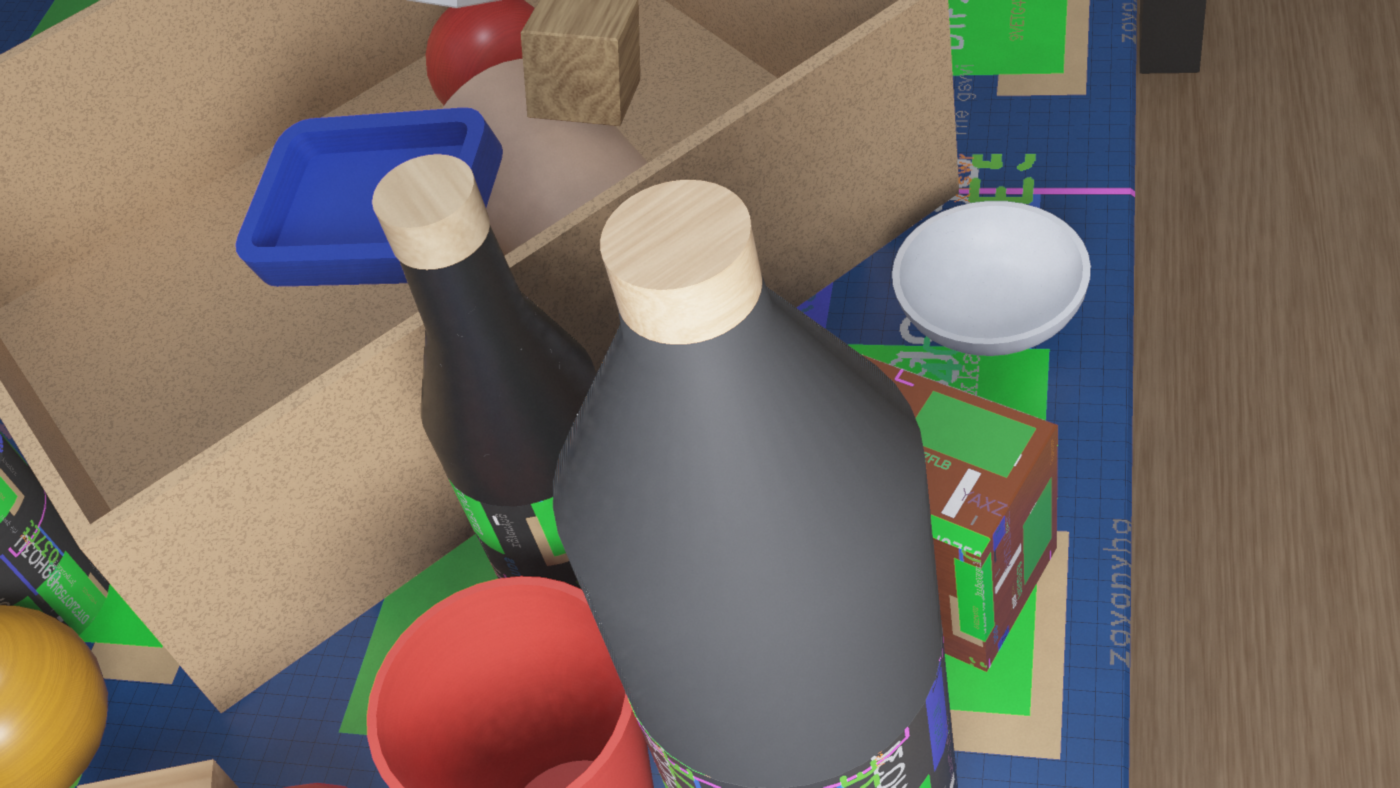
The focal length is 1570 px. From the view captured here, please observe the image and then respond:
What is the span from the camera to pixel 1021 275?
69.5 centimetres

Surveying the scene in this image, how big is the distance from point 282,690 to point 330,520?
0.258 ft

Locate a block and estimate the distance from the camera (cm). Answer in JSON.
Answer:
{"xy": [581, 60], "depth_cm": 66.1}

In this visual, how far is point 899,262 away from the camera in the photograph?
682mm

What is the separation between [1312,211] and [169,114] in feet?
4.367

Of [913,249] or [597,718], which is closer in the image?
[597,718]

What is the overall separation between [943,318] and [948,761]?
272 mm

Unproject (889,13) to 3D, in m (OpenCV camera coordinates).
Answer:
(0.077, -0.155, 0.641)

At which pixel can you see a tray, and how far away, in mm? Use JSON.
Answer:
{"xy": [336, 185], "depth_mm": 699}

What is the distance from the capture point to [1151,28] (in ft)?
6.095

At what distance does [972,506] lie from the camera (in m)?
0.532

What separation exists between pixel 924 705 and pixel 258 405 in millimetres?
419

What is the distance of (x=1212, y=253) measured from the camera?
1.718 metres

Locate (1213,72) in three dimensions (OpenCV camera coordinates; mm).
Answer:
(620, -388, 1897)

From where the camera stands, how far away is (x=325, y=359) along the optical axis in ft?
2.416

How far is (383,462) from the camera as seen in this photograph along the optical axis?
0.602 metres

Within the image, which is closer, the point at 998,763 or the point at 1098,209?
the point at 998,763

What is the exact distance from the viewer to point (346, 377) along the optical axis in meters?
0.566

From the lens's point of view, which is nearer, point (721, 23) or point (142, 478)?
point (142, 478)
